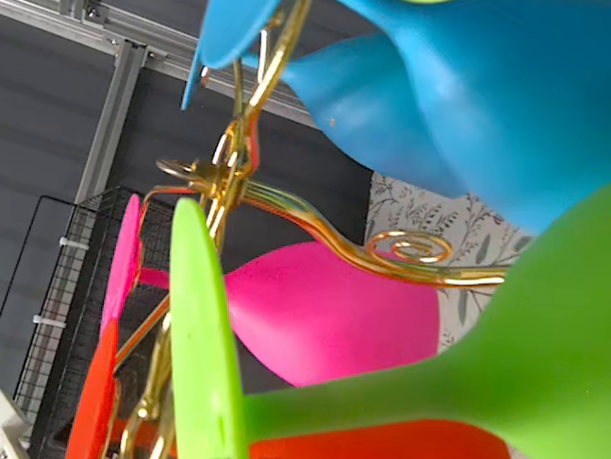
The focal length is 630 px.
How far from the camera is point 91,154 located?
813 mm

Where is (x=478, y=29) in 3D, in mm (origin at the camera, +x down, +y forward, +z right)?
(-55, 184, 49)

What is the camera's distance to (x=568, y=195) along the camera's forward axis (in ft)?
0.64

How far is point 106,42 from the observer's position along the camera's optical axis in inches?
32.71

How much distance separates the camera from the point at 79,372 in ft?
2.47

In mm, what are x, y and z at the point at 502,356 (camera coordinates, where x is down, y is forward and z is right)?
(20, 123, 35)

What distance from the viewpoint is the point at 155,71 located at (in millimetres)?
867

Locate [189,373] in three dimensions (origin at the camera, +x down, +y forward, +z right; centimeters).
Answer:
(2.5, 12.5, -2.3)

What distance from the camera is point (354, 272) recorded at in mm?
349

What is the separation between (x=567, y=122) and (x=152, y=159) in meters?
0.72

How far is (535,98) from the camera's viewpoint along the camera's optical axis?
0.18 metres

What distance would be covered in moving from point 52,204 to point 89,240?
2.77 inches

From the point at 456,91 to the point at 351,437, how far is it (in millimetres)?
133

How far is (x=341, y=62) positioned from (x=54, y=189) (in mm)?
561

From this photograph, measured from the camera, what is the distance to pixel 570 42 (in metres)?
0.18

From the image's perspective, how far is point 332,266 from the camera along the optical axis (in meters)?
0.35
